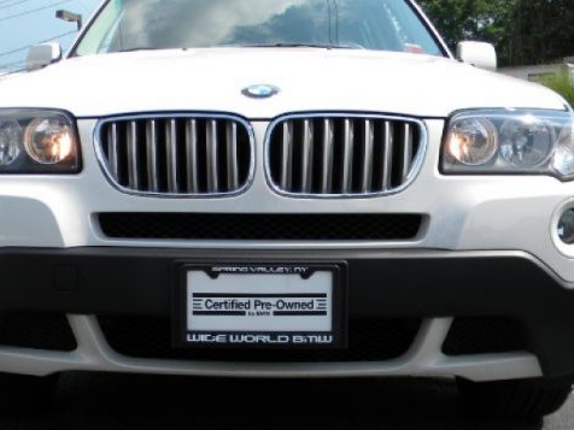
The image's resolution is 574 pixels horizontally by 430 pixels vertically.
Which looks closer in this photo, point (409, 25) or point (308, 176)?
point (308, 176)

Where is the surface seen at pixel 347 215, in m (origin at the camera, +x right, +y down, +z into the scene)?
(0.17, 0.00, 2.47)

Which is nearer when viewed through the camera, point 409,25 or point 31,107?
point 31,107

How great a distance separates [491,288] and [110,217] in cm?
108

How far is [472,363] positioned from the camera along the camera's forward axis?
252 cm

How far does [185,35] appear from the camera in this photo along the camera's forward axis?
3850mm

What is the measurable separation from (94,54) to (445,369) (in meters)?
2.15

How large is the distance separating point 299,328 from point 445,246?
46 cm

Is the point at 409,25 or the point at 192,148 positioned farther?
the point at 409,25

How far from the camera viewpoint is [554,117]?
2693 millimetres

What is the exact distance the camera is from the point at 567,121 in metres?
2.72

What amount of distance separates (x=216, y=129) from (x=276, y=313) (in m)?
0.55

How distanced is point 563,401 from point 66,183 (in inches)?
73.3

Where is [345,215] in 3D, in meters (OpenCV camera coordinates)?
(0.16, 0.00, 2.47)

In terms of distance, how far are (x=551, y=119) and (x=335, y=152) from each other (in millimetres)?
682

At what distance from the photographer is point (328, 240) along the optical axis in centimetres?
246

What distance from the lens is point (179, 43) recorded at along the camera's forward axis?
12.4ft

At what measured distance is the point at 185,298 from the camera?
2340mm

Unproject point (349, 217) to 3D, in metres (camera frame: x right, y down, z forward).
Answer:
(0.17, 0.01, 2.49)

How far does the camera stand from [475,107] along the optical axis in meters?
2.61

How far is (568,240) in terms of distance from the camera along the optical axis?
8.41ft
